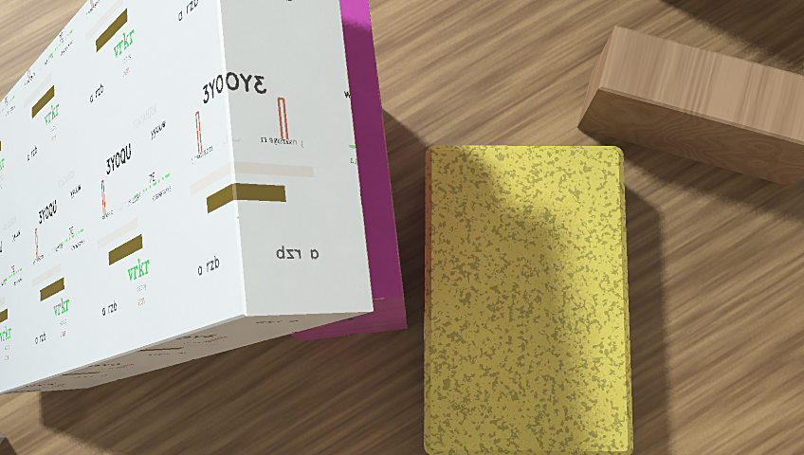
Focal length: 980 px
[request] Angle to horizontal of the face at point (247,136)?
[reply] 38 deg
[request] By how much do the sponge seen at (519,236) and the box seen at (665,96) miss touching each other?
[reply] 1.1 cm
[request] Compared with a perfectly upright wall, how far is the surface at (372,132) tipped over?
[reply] 90 deg
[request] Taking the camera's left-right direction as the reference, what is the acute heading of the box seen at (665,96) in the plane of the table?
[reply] 16 deg
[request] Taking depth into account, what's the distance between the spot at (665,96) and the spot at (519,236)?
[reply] 6.1 cm
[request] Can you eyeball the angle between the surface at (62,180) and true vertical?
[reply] 38 deg
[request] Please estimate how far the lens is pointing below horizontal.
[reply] 79 deg
